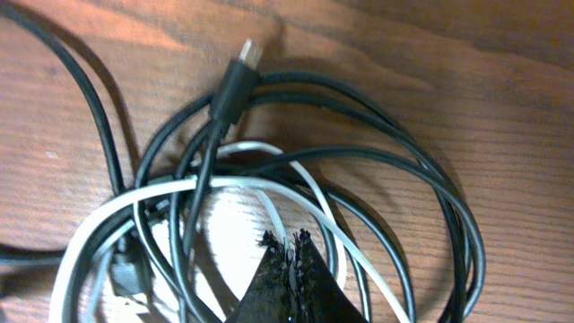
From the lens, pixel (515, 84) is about 129 millimetres away.
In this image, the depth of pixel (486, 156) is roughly 133 millimetres.
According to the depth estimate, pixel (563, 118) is 132 millimetres from the camera.
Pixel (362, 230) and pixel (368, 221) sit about 10 millimetres from each other.
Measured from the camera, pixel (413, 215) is 136 millimetres away.
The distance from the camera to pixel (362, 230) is 136 millimetres.
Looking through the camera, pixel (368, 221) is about 128 millimetres away.
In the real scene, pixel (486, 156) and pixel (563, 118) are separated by 39 millimetres, point to point.
